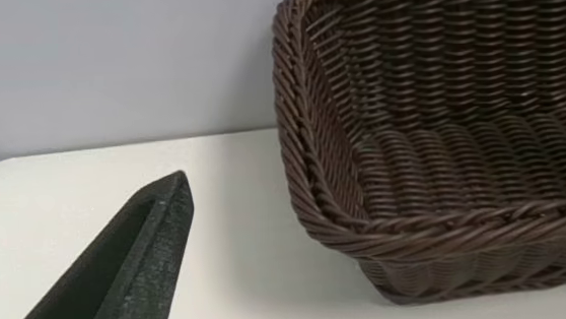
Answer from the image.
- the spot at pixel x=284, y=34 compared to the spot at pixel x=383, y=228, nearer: the spot at pixel x=383, y=228
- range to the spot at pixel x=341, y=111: 414 mm
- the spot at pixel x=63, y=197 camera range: 448 mm
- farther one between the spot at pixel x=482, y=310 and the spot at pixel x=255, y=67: the spot at pixel x=255, y=67
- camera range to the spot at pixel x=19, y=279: 402 mm
